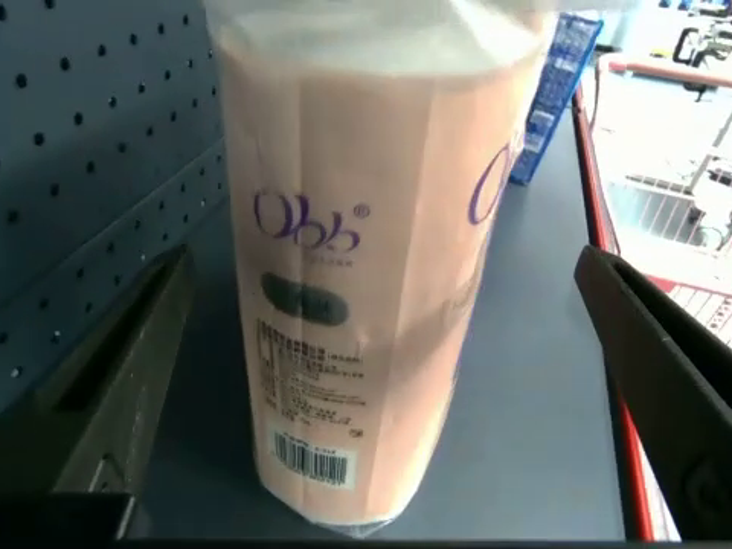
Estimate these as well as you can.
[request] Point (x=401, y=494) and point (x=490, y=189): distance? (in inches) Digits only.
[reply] 5.2
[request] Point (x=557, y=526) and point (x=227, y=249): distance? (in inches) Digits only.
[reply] 10.1
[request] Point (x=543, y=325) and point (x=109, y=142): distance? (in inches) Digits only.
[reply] 11.1
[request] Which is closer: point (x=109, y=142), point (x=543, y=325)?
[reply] point (x=109, y=142)
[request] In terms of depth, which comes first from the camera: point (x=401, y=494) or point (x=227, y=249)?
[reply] point (x=401, y=494)
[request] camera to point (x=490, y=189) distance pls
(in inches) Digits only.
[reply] 4.8
